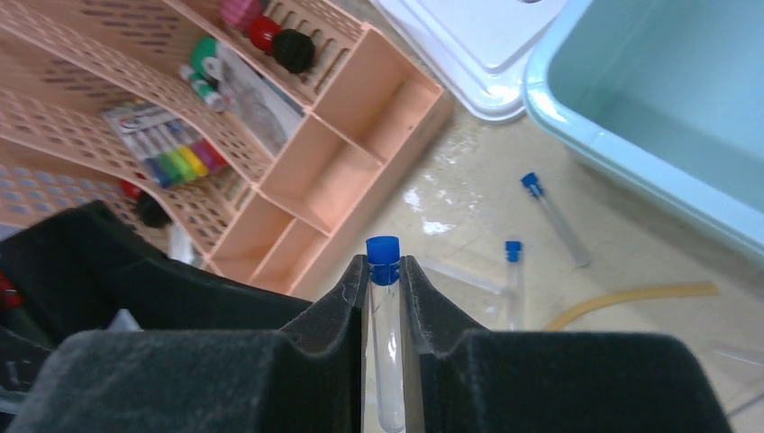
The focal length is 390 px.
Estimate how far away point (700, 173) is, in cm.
28.4
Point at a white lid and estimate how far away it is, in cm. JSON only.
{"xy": [473, 38], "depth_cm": 34.9}
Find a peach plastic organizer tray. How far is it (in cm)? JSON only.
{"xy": [271, 216], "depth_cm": 37.2}
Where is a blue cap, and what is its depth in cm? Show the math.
Pixel: (383, 245)
Opposite edges: (382, 236), (382, 285)
Apparent span = 285 - 236 = 49 px
Actual span ≈ 1.8 cm
Depth = focal length × actual span / apparent span = 390 × 1.8 / 49 = 14.3 cm
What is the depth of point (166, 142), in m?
0.420
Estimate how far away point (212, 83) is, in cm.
46.1
